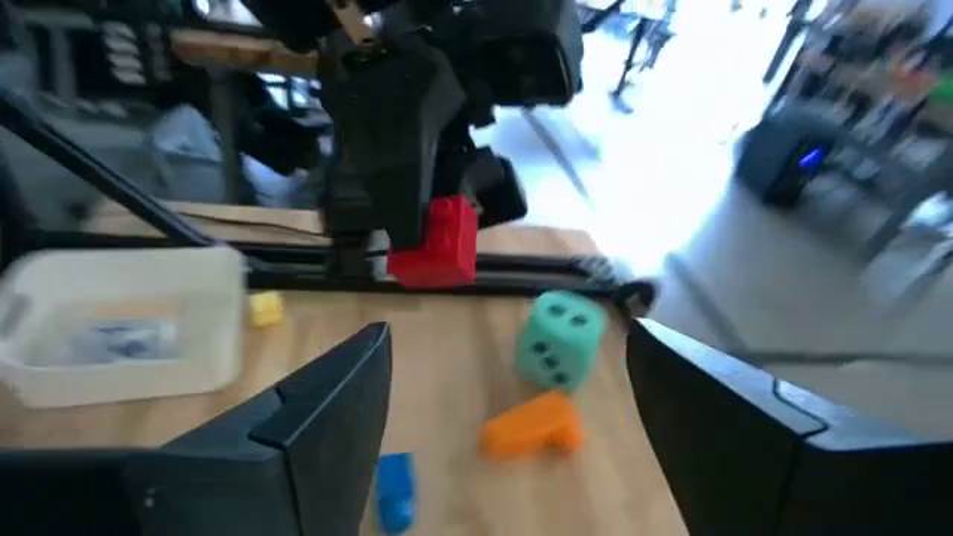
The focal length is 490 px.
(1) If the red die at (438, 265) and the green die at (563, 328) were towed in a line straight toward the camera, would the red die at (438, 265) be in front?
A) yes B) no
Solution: A
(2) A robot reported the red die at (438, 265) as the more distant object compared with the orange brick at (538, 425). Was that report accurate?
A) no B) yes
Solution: A
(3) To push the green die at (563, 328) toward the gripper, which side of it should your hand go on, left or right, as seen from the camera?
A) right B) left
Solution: A
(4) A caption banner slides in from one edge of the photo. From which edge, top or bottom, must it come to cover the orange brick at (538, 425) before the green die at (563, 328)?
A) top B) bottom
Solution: B
